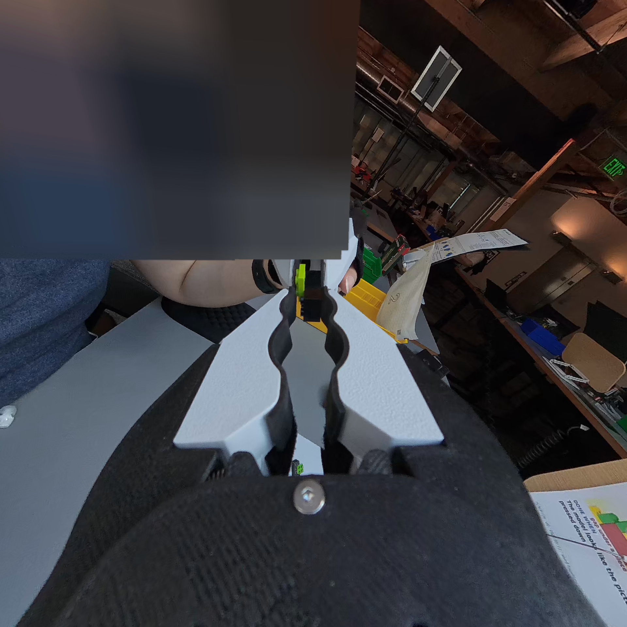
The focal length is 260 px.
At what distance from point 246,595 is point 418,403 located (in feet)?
0.178

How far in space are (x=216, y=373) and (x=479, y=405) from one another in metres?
2.913

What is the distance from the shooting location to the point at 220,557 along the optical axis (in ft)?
0.140

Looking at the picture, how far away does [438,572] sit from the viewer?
4.1 centimetres

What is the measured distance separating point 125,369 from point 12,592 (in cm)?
20.6

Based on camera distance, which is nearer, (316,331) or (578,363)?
(316,331)

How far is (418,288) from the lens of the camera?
2.028ft

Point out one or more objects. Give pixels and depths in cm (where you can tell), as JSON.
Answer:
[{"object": "green bin", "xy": [371, 264]}, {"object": "yellow bin", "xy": [368, 298], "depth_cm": 79.5}, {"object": "paper parts bag", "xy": [403, 298], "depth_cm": 65.2}]

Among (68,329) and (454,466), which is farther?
(68,329)

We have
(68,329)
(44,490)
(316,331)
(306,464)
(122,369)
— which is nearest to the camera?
(44,490)

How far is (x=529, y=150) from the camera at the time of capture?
4.171 m

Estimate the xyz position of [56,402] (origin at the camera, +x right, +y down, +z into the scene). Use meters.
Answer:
(-0.282, 0.097, 0.288)

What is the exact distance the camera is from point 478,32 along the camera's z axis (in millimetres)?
3578

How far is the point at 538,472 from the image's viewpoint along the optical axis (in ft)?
5.114

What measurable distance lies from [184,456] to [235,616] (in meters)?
0.031

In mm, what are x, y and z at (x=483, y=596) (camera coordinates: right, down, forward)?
(25, 42, 39)

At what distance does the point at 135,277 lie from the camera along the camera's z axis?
577 millimetres

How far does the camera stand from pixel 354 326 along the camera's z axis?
10.3 cm
